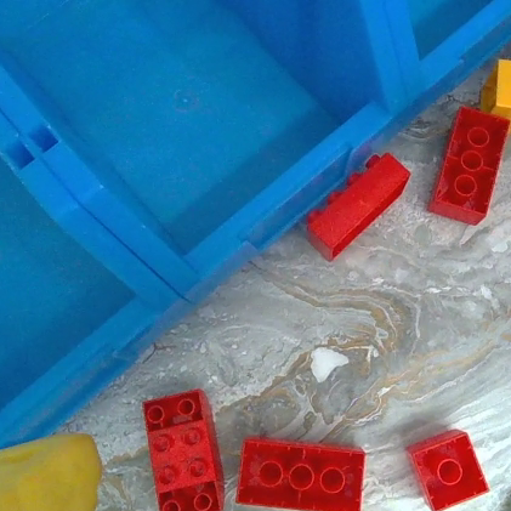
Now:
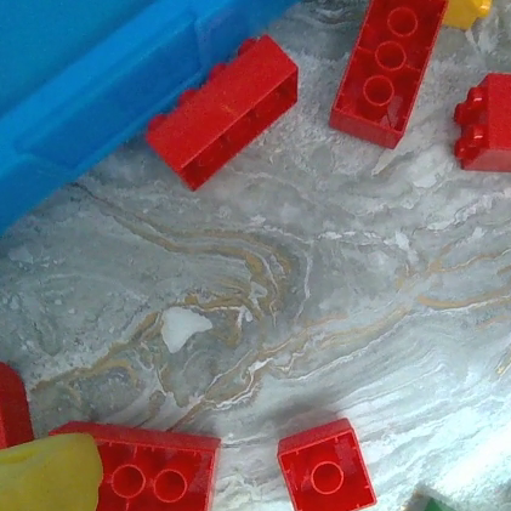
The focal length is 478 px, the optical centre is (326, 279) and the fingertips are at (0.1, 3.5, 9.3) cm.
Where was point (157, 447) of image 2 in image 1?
[322, 450]
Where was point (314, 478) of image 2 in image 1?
[440, 472]
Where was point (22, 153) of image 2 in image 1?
[243, 240]
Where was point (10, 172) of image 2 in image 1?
[234, 254]
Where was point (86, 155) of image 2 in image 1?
[265, 241]
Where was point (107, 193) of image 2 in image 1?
[267, 265]
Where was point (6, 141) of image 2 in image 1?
[232, 233]
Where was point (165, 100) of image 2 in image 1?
[317, 200]
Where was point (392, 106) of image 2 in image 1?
[474, 195]
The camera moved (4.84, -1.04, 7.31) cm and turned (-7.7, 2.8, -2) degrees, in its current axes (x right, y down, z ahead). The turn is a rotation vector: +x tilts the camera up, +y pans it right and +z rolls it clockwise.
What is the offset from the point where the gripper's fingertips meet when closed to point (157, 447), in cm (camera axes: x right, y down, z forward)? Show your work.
In image 1: (322, 450)
Lens distortion: small
Corrected for the turn = (322, 450) rotated by (7.7, -2.8, 2) degrees = (295, 380)
Parallax in x = 295 − 157 = 138 px
Pixels from centre = 295 − 326 = -31 px
Depth = (focal length × move right − pixels from centre × move ahead) ÷ parallax = (478 × 4.84 − (-31) × 7.31) ÷ 138 = (2313.52 − (-226.61)) ÷ 138 = 2540.13 ÷ 138 = 18.4 cm
Right of the camera = (x − centre x) × depth ÷ focal length = (157 − 326) × 18.4 ÷ 478 = -6.5 cm
Down from the camera = (y − centre y) × depth ÷ focal length = (447 − 279) × 18.4 ÷ 478 = 6.5 cm
Offset = (right, down, depth) − fingertips = (-6.5, 6.5, 18.4) − (0.1, 3.5, 9.3) = (-6.6, 3.0, 9.1) cm
Would the fingertips close on that exact spot? no
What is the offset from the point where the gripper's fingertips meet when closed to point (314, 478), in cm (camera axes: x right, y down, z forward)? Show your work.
In image 1: (440, 472)
Lens distortion: small
Corrected for the turn = (440, 472) rotated by (7.7, -2.8, 2) degrees = (406, 402)
Parallax in x = 406 − 314 = 92 px
Pixels from centre = 406 − 326 = 80 px
Depth = (focal length × move right − pixels from centre × move ahead) ÷ parallax = (478 × 4.84 − 80 × 7.31) ÷ 92 = (2313.52 − 584.8) ÷ 92 = 1728.72 ÷ 92 = 18.8 cm
Right of the camera = (x − centre x) × depth ÷ focal length = (314 − 326) × 18.8 ÷ 478 = -0.5 cm
Down from the camera = (y − centre y) × depth ÷ focal length = (478 − 279) × 18.8 ÷ 478 = 7.8 cm
Offset = (right, down, depth) − fingertips = (-0.5, 7.8, 18.8) − (0.1, 3.5, 9.3) = (-0.6, 4.3, 9.5) cm
Would the fingertips close on that exact spot? no
